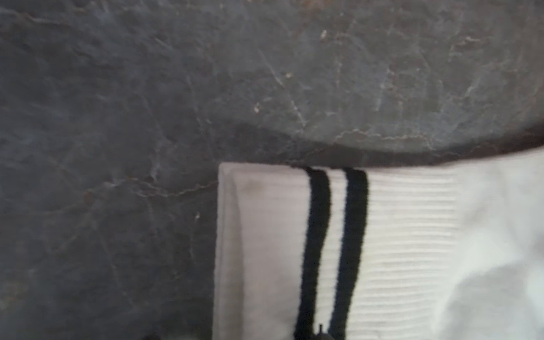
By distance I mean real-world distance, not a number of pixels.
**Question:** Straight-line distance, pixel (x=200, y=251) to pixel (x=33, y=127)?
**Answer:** Around 60 millimeters

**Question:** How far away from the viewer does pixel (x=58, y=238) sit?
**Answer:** Around 72 millimeters

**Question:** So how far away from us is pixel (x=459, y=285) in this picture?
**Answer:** Around 128 millimeters

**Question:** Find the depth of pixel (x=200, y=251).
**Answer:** Around 92 millimeters

